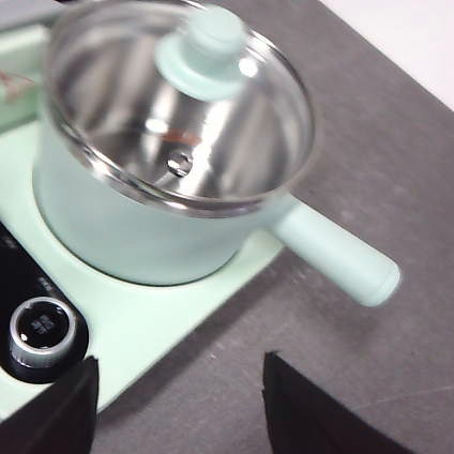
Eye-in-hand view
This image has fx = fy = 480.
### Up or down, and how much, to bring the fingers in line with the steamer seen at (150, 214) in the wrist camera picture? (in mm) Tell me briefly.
4 millimetres up.

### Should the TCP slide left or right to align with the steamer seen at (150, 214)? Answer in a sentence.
Pretty sure it's left.

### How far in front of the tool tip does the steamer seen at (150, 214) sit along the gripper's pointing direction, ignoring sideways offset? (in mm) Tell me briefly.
Estimated 129 millimetres.

